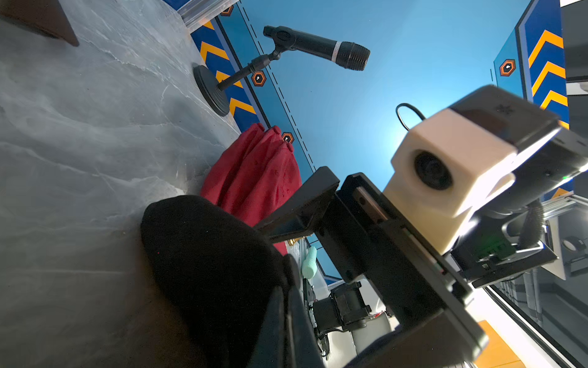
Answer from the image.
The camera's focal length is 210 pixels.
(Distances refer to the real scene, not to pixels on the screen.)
The Euclidean distance from point (374,247) to point (159,22) measures 51.2 cm.
Point (265,170) lies at roughly 29.8 cm from the camera.
In this image, the depth of point (248,195) is roughly 29.7 cm.
The distance between the lens and point (122,82) is 23.4 cm.
The distance from the camera to point (156,54) is 32.8 cm.
As the crow flies, point (248,195) to point (122,82) is 19.5 cm.
The camera sees point (159,22) at a depth of 38.2 cm.
